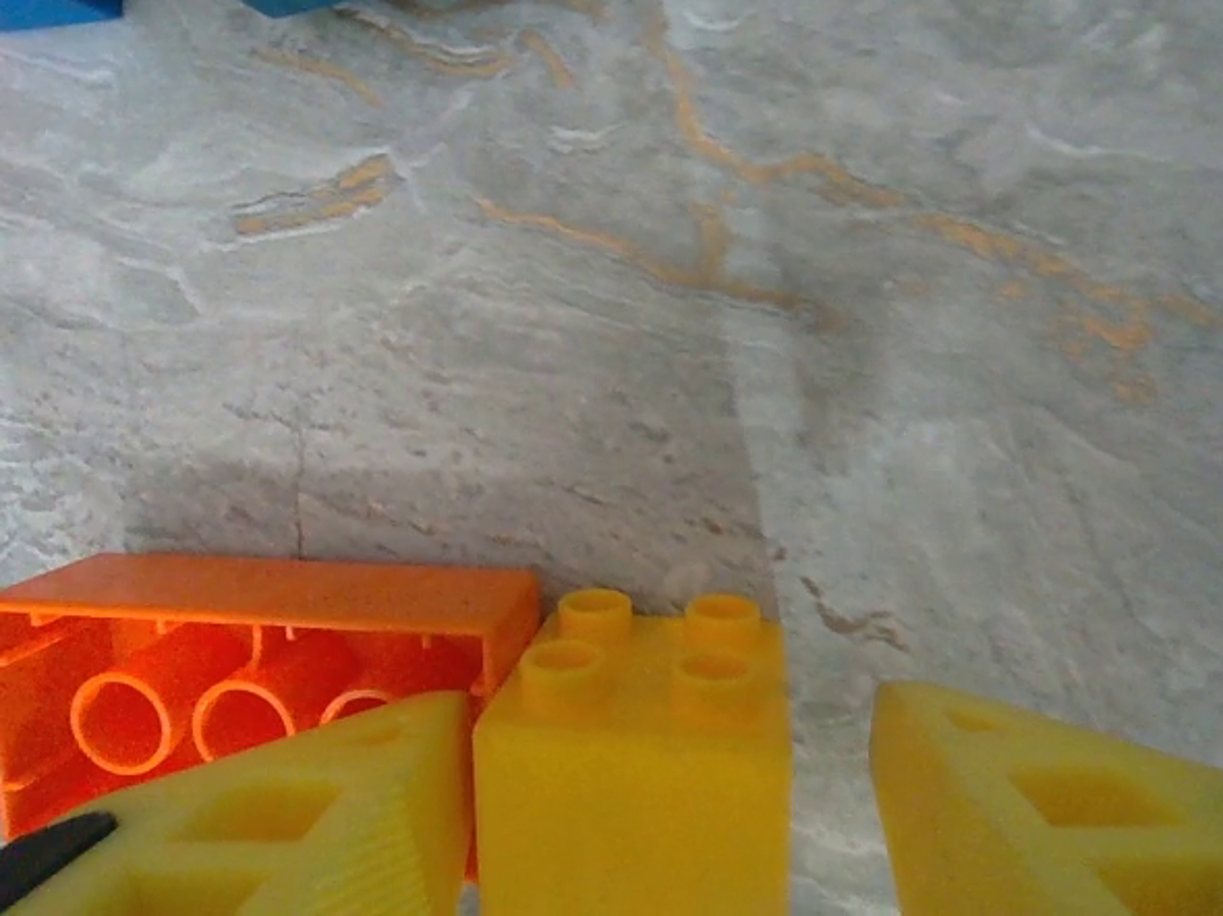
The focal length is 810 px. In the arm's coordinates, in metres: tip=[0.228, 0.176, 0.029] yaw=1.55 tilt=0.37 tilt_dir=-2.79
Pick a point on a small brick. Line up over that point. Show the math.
Small brick: pixel (633, 763)
Going straight down, the gripper lands at: (675, 725)
Gap right in the picture ≈ -0.002 m
Gap up in the picture ≈ 0.004 m
Picture right, in the arm's axes = (cos(yaw), sin(yaw)) = (cos(1.55), sin(1.55)) = (0.021, 1.000)
Picture up, in the arm's axes = (-sin(yaw), cos(yaw)) = (-1.000, 0.021)
Move = gap right × picture right + gap up × picture up = -0.002 × (0.021, 1.000) + 0.004 × (-1.000, 0.021) = (-0.004, -0.002) m
Target = tip + move = (0.228, 0.176) + (-0.004, -0.002) = (0.224, 0.174) m
Length of the move = √((-0.004)² + (-0.002)²) = 0.004 m
Lined up before moving (within 0.02 m)? 0.004 < 0.02, so yes
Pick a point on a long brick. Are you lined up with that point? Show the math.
Long brick: pixel (249, 678)
Going straight down, the gripper lands at: (675, 725)
Gap right in the picture ≈ -0.051 m
Gap up in the picture ≈ 0.006 m
Picture right, in the arm's axes = (cos(yaw), sin(yaw)) = (cos(1.55), sin(1.55)) = (0.021, 1.000)
Picture up, in the arm's axes = (-sin(yaw), cos(yaw)) = (-1.000, 0.021)
Move = gap right × picture right + gap up × picture up = -0.051 × (0.021, 1.000) + 0.006 × (-1.000, 0.021) = (-0.007, -0.051) m
Target = tip + move = (0.228, 0.176) + (-0.007, -0.051) = (0.221, 0.125) m
Length of the move = √((-0.007)² + (-0.051)²) = 0.051 m
Lined up (within 0.02 m)? 0.051 ≥ 0.02, so no
